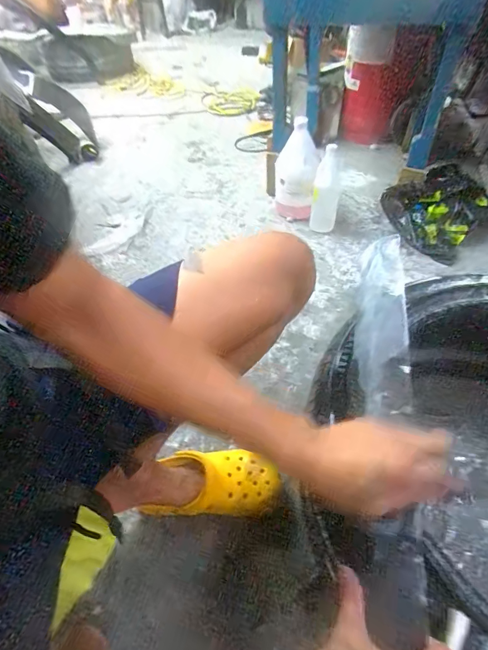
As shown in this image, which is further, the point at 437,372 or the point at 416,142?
the point at 416,142

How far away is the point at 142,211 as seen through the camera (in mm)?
1351

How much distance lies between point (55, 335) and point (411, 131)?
1.70 metres

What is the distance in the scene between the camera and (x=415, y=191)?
4.015ft

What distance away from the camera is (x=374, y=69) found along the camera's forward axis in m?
1.49

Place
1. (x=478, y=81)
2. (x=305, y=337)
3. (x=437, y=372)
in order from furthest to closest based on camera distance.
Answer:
(x=478, y=81) → (x=305, y=337) → (x=437, y=372)

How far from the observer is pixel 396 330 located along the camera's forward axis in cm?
47.2

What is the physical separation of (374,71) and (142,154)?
117.0cm

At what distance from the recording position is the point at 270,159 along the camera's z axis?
4.356 feet

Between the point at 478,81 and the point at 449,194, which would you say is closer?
the point at 449,194

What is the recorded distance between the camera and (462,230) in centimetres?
111.5

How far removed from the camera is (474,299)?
0.63m

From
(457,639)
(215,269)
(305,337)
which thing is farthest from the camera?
(305,337)

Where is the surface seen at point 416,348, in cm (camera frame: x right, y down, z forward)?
(31.7, 4.4, 65.4)

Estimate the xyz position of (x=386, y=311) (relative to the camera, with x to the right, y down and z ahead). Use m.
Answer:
(0.203, -0.020, 0.509)

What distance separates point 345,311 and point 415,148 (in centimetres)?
102.4

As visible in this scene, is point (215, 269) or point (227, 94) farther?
point (227, 94)

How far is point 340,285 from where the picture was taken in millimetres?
1041

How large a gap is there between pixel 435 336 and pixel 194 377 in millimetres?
522

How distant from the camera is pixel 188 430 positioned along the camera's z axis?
0.72 metres

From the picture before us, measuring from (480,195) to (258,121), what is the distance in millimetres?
1325

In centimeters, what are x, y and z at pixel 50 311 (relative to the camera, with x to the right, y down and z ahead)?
(-15.2, -1.0, 29.1)

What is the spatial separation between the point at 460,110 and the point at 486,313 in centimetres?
211.2
